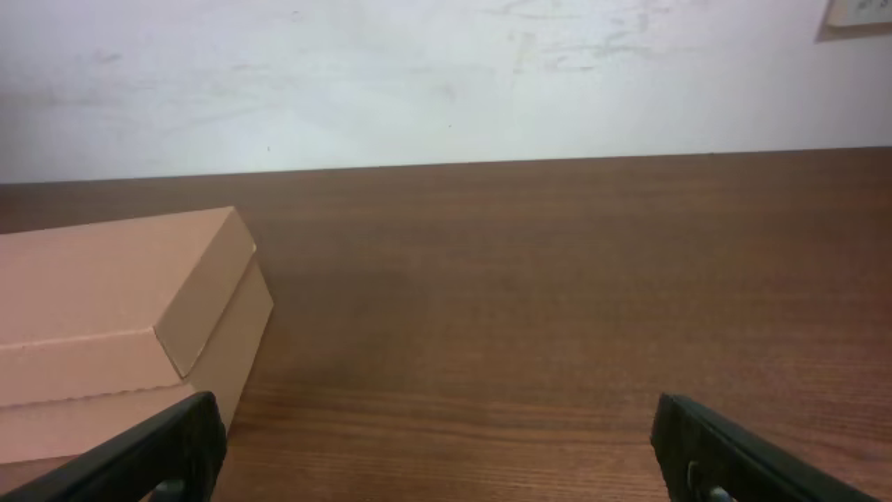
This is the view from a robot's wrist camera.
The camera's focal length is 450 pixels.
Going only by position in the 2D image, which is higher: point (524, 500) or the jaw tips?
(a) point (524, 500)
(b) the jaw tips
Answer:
b
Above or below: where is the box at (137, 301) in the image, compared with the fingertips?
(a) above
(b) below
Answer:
a
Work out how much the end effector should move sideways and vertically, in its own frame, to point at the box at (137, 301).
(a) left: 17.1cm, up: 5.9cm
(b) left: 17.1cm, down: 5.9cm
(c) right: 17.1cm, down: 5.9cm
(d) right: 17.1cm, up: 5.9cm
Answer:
b
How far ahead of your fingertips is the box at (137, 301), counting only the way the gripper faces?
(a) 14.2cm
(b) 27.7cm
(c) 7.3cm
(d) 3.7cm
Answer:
a
